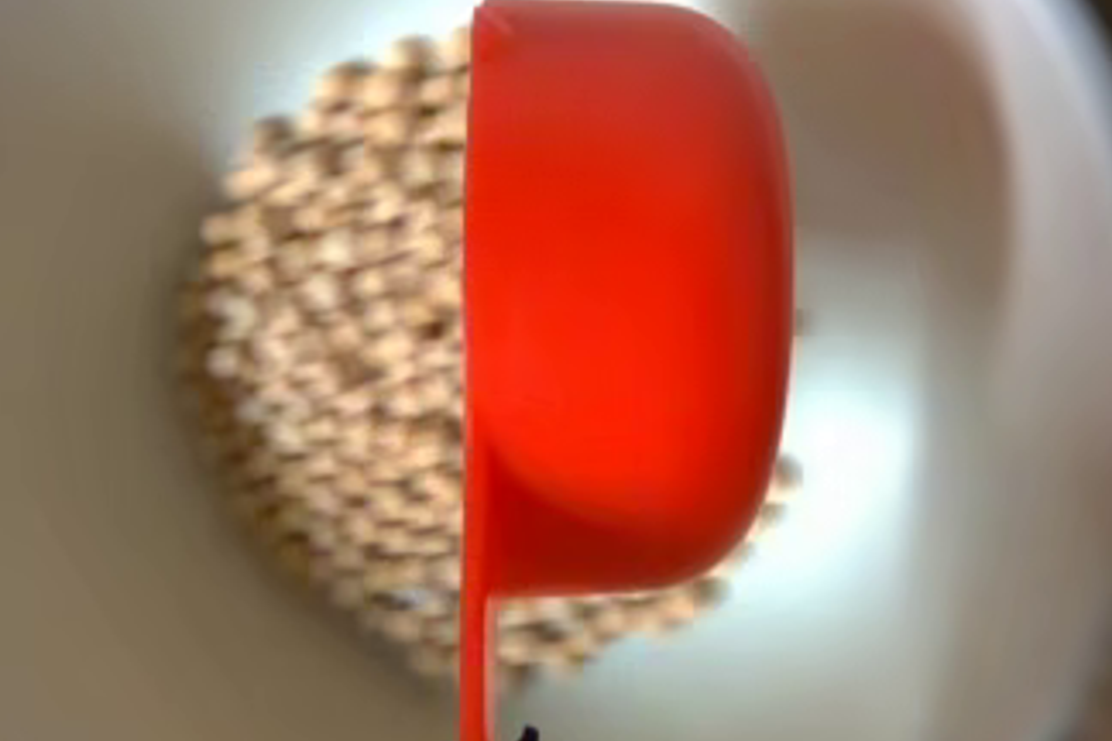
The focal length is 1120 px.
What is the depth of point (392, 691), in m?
0.20
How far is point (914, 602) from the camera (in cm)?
15.7
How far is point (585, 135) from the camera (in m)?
0.09
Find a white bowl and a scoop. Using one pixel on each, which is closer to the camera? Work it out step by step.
White bowl: at (187, 732), depth ≈ 17.7 cm
Scoop: at (629, 224), depth ≈ 9.1 cm
Depths: 9.1 < 17.7
Closer: scoop
